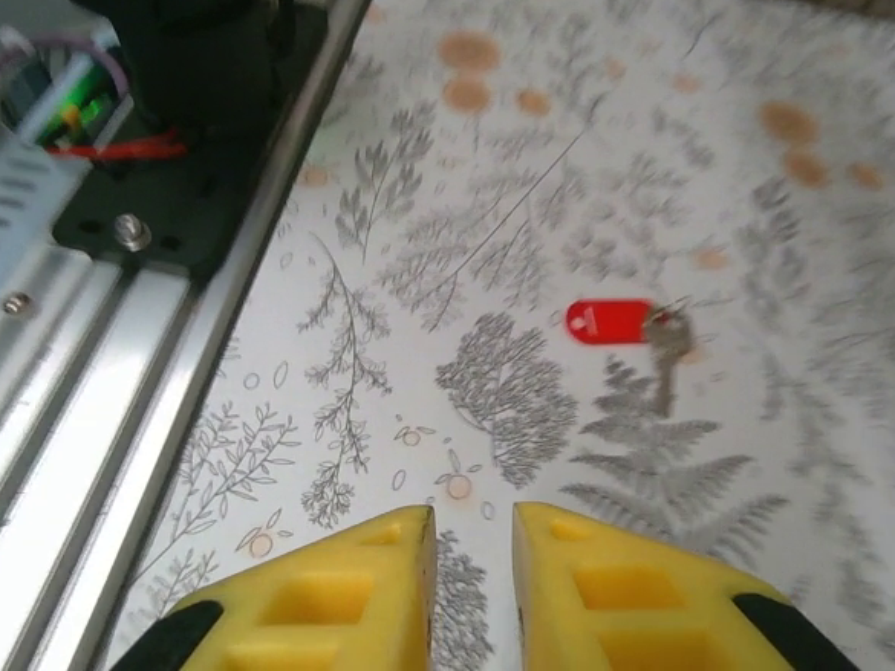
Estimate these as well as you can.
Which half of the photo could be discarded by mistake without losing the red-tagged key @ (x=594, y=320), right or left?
left
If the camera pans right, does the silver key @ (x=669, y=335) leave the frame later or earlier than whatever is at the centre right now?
later
